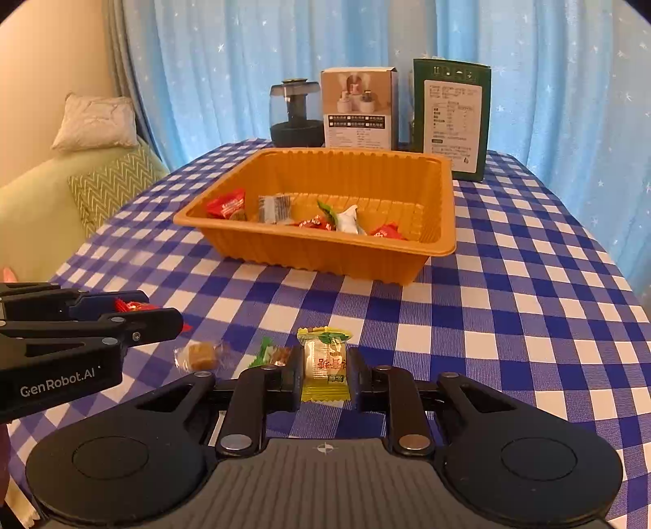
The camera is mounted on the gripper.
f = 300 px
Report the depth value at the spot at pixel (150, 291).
That's 298 mm.

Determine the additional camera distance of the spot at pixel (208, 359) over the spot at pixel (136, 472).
That's about 173 mm.

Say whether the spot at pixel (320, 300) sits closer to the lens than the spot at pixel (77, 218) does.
yes

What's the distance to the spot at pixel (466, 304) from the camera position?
Roughly 252 mm.

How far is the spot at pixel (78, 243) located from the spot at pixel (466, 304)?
Looks like 1456 mm.

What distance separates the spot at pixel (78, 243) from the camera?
Roughly 1017 mm from the viewpoint.

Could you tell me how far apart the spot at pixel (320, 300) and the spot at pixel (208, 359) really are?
Somewhere around 110 mm.

